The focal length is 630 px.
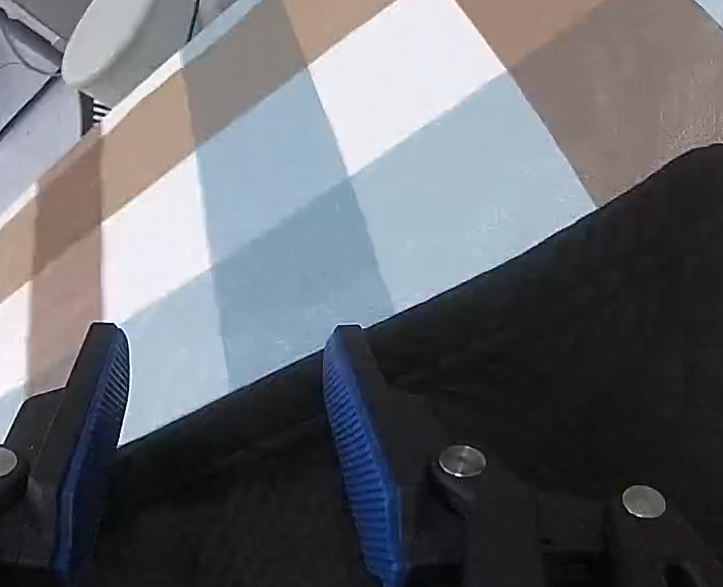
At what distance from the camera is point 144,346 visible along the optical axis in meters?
0.268

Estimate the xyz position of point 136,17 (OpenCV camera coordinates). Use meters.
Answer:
(-0.473, -0.594, 1.184)

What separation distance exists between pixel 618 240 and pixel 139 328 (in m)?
0.209

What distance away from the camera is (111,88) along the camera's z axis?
1.252 metres

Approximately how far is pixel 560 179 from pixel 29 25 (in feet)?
6.571

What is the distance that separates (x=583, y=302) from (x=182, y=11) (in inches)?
54.25

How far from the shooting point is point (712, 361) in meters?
0.145

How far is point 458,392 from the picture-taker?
6.36 inches

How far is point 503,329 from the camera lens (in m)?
0.163

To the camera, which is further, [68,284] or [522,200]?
[68,284]

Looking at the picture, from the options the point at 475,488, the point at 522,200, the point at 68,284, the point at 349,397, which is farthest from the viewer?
the point at 68,284

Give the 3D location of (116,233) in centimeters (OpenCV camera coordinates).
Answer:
(-13.0, -3.1, 31.2)

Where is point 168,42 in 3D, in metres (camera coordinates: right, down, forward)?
(-0.418, -0.556, 1.249)

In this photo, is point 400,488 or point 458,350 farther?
point 458,350

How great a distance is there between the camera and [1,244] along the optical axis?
39.4 centimetres

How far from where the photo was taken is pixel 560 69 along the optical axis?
203 millimetres

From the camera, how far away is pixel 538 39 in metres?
0.211

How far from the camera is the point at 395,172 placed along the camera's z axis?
0.229 metres

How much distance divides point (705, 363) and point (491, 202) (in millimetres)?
90

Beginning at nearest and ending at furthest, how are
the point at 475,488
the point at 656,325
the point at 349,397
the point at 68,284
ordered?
the point at 475,488 < the point at 349,397 < the point at 656,325 < the point at 68,284

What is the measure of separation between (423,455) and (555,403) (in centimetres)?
7.7

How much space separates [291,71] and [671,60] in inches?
6.94

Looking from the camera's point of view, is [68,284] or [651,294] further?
[68,284]
